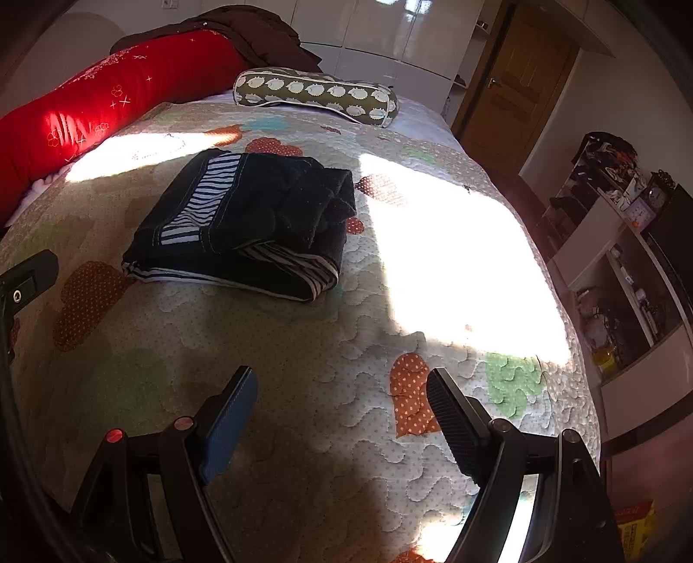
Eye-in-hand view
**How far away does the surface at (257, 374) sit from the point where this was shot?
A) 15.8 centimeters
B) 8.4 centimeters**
A) 15.8 centimeters

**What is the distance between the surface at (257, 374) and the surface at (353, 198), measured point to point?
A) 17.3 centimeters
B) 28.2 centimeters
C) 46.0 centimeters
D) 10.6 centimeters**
A) 17.3 centimeters

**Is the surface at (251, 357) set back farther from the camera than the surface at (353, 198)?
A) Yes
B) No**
B) No

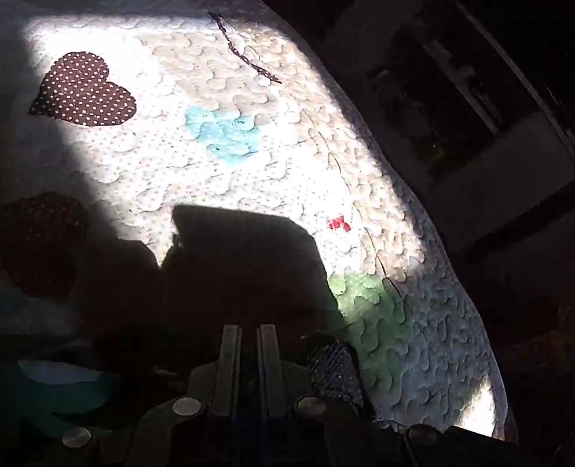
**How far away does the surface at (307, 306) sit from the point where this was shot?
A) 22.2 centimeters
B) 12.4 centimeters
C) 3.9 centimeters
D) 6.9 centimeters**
A) 22.2 centimeters

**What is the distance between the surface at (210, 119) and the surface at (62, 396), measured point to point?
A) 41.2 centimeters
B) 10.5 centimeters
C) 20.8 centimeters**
C) 20.8 centimeters

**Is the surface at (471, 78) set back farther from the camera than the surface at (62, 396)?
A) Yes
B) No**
A) Yes

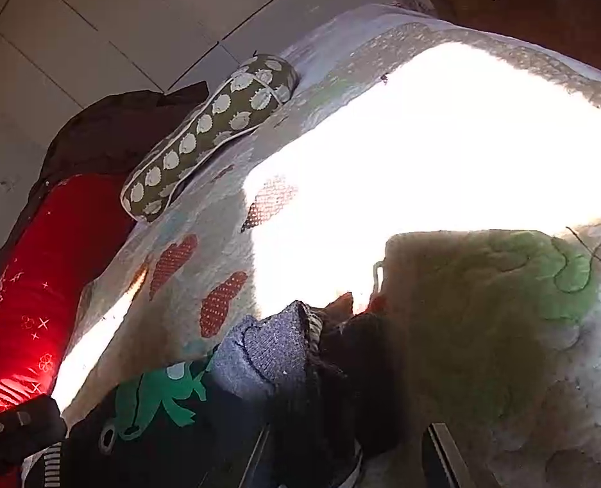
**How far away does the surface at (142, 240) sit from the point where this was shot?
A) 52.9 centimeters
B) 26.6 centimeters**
A) 52.9 centimeters

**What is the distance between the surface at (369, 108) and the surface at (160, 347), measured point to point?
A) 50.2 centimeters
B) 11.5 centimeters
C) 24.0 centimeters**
C) 24.0 centimeters

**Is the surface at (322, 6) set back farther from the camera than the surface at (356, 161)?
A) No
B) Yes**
B) Yes

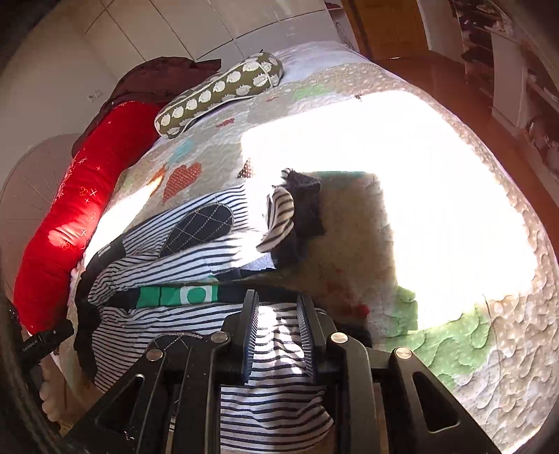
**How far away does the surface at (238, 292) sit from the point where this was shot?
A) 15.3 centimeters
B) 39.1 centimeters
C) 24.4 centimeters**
A) 15.3 centimeters

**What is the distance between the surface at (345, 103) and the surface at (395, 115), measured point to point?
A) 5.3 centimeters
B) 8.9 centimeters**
B) 8.9 centimeters

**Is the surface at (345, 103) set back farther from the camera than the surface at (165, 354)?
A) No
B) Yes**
B) Yes

